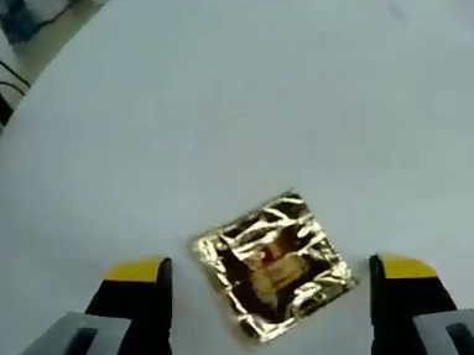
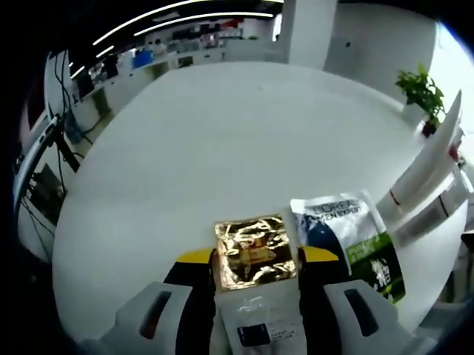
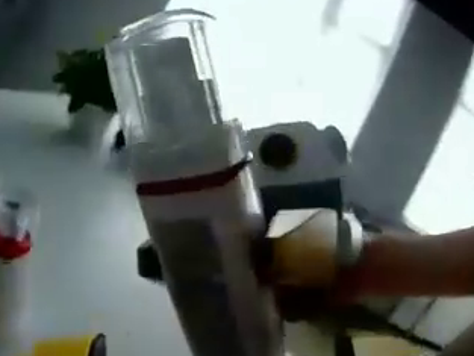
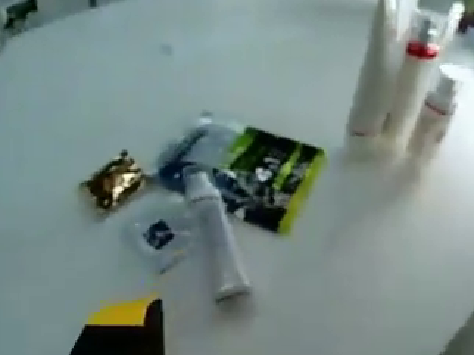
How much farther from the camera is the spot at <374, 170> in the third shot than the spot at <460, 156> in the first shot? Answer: 2084 mm
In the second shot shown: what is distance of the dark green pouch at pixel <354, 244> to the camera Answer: 124 mm
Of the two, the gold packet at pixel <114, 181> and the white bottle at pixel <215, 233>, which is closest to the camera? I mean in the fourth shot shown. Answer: the white bottle
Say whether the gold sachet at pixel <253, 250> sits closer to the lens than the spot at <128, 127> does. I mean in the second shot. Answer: yes
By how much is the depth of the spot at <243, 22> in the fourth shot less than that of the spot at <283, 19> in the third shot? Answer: 1516 mm
